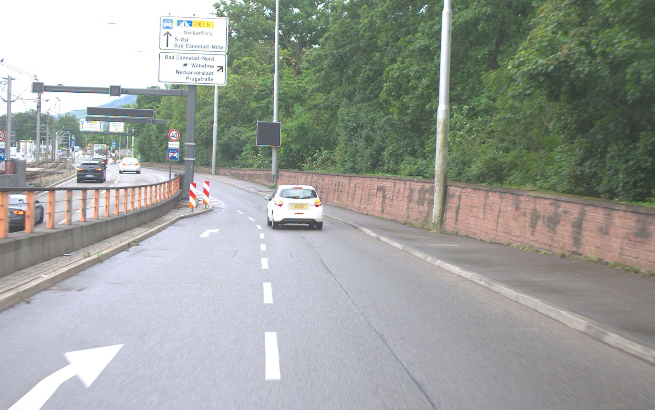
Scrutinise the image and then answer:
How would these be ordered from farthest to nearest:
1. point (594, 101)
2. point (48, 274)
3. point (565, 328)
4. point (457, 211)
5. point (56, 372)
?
point (457, 211)
point (594, 101)
point (48, 274)
point (565, 328)
point (56, 372)

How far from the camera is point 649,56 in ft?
64.1

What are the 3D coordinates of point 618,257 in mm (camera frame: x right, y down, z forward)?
(5187, 994, 20674)

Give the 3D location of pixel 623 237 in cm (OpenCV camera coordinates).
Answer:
(523, 65, 2050)

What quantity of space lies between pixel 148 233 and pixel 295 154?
1892 inches

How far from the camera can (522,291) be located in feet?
51.8

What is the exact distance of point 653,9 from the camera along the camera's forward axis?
20736mm

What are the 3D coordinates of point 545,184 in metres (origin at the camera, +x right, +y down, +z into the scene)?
(5.62, -0.41, 29.80)

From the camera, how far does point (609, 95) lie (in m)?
22.6

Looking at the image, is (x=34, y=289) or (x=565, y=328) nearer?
(x=565, y=328)

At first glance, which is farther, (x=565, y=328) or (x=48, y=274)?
(x=48, y=274)

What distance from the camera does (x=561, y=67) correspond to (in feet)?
72.6

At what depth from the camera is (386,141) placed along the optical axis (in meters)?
54.1

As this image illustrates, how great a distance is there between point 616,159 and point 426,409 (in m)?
16.7

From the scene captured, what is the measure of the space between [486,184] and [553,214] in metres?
8.86

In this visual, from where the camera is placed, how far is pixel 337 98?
74.5 m

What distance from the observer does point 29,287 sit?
15.2 m

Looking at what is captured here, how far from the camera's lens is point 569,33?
23833 millimetres

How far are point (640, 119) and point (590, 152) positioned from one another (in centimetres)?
177

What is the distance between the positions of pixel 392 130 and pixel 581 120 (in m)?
30.6

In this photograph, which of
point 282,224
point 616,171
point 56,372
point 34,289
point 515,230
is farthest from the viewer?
point 282,224

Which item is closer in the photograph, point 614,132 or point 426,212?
point 614,132

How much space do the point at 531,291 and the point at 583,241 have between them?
7.27m
